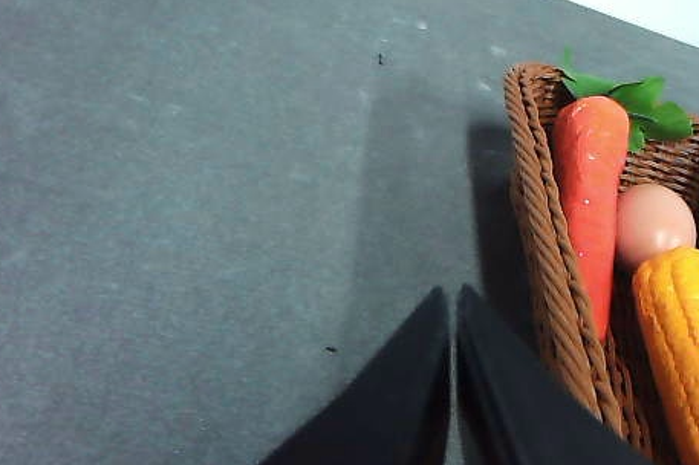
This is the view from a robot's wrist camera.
Query: How far ahead of your fingertips is the carrot located at x=589, y=146, counting only the way the gripper faces (cm)? Format: JSON
Result: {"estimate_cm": 22.4}
Query: Does aligning the hand with the carrot located at x=589, y=146 involve moving right? Format: JSON
Result: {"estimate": true}
